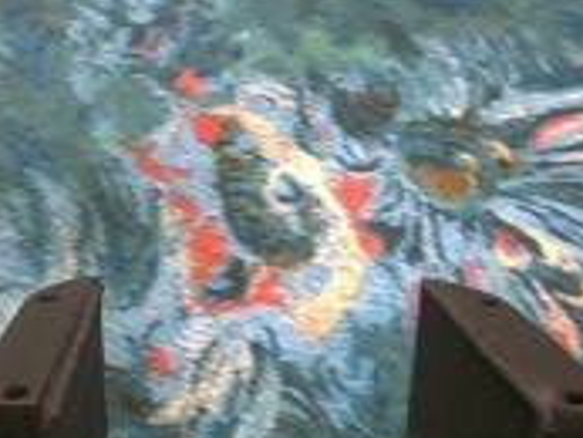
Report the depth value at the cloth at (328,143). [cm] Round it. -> 18cm
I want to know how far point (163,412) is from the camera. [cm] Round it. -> 13cm
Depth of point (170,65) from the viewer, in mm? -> 171mm
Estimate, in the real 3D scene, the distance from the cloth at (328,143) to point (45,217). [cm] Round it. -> 7cm
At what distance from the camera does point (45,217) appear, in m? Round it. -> 0.14m
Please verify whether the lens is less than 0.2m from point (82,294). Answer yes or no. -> Yes
